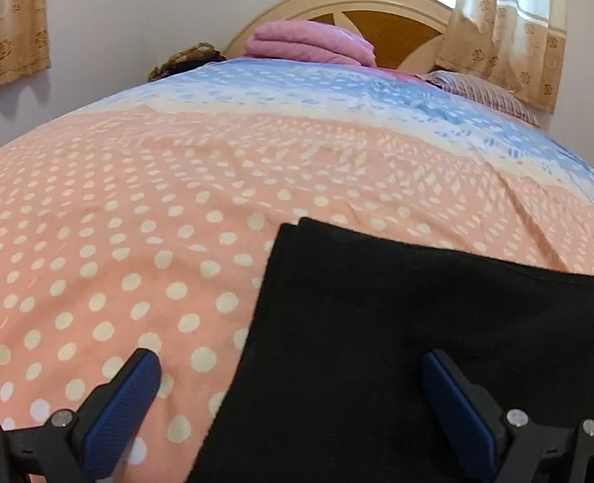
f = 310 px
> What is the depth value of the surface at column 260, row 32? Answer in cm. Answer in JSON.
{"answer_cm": 120.6}
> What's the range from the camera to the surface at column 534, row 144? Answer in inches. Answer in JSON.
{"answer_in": 25.2}
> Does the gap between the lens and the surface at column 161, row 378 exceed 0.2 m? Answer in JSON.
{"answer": false}
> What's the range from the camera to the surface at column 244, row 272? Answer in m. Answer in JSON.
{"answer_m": 0.143}
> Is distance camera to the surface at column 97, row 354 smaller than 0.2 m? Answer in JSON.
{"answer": true}
